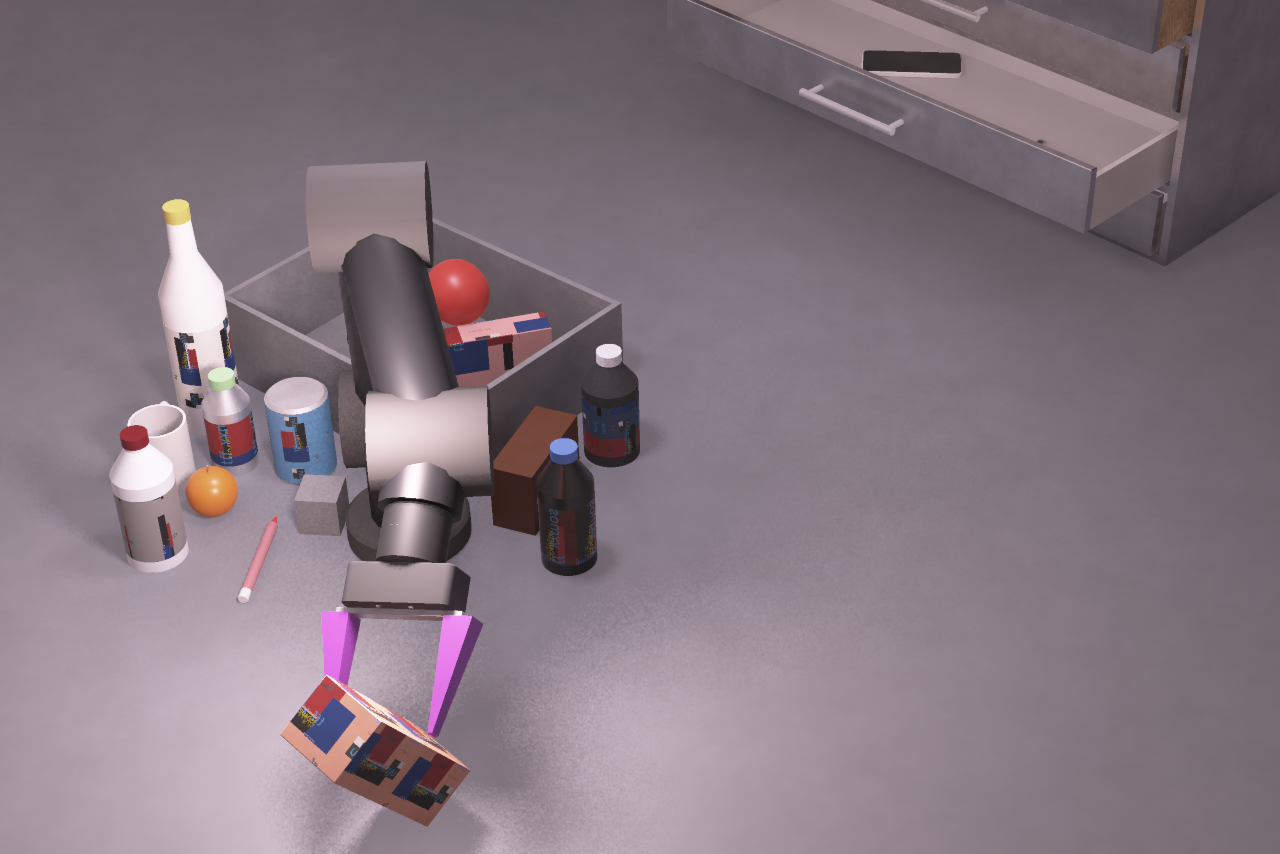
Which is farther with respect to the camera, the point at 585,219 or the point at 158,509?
the point at 585,219

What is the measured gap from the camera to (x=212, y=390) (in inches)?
96.18

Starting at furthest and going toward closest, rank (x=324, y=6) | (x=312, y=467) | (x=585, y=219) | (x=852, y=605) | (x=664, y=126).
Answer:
(x=324, y=6)
(x=664, y=126)
(x=585, y=219)
(x=312, y=467)
(x=852, y=605)

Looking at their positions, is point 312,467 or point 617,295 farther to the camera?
point 617,295

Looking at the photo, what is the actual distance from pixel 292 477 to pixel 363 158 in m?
0.790

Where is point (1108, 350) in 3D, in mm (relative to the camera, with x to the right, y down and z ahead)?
(597, -98, 2671)

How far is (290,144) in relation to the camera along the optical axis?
3151mm

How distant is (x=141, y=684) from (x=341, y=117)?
1.257 meters

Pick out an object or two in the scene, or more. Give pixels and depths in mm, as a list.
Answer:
- box [374, 752]: 1860 mm
- bottle [229, 424]: 2450 mm

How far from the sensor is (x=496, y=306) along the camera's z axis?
2.721 meters

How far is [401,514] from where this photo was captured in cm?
199.0

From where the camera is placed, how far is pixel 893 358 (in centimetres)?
266.6

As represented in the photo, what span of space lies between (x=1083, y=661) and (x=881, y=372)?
56.0cm

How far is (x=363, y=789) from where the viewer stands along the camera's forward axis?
1.879 m

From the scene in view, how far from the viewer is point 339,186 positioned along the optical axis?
2057 mm

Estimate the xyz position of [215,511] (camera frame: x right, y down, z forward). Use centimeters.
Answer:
(-48.8, 9.7, 240.9)

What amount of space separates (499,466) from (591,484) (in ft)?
0.428

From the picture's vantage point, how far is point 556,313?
2.644 meters
